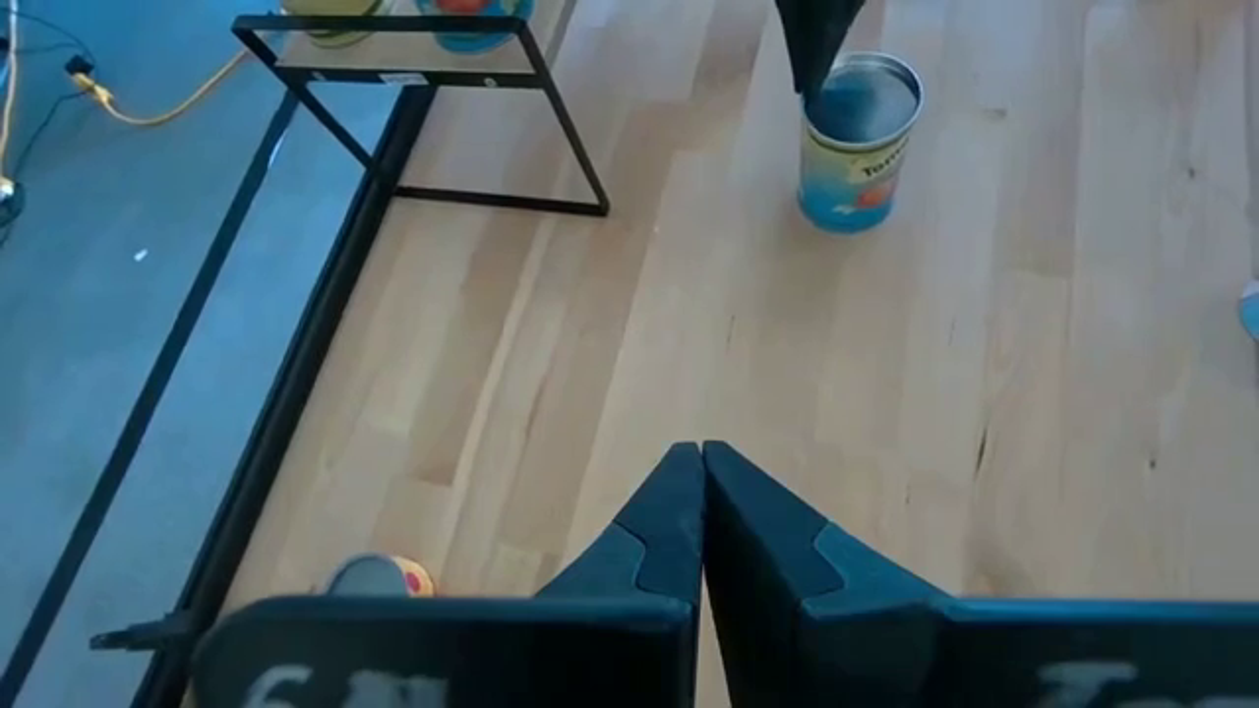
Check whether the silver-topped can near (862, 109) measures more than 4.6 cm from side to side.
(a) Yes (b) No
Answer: (a) Yes
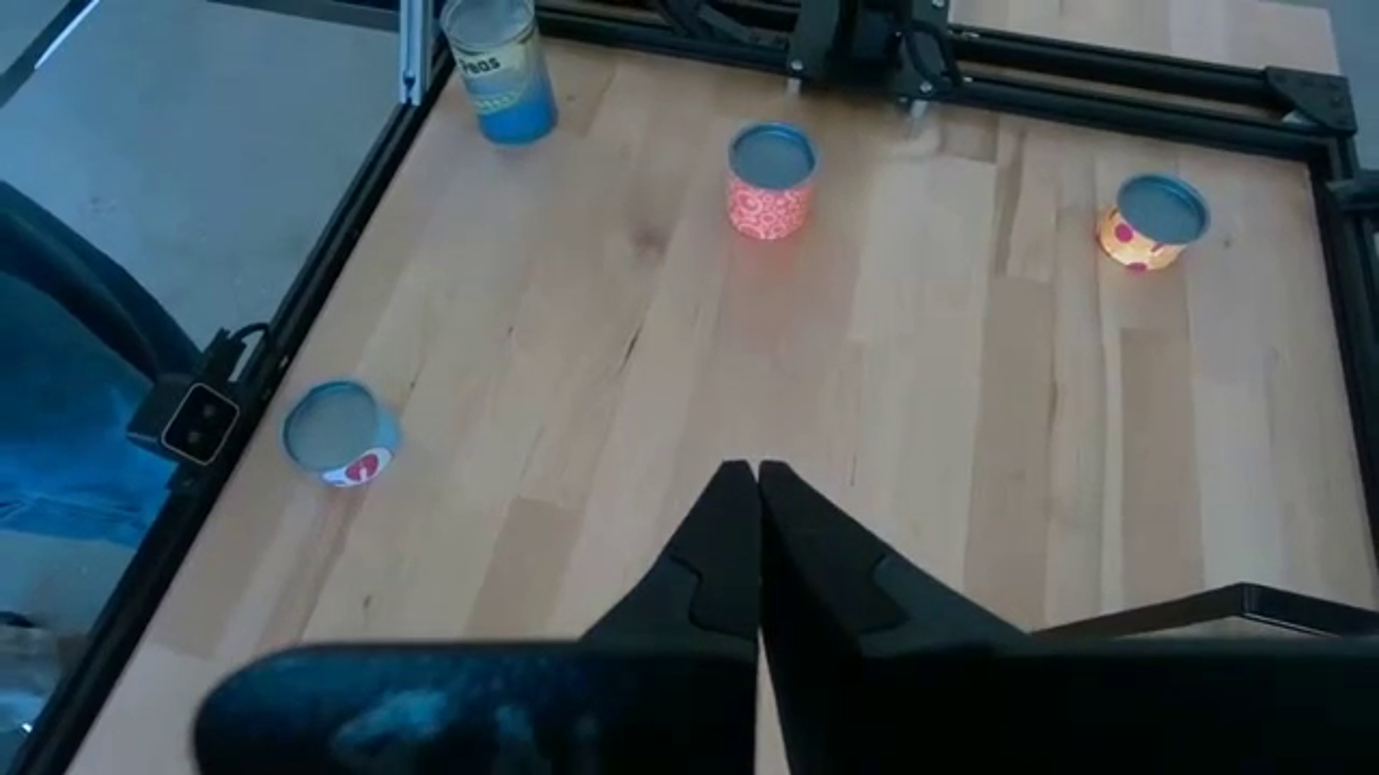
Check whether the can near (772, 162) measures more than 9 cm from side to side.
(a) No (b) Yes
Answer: (a) No
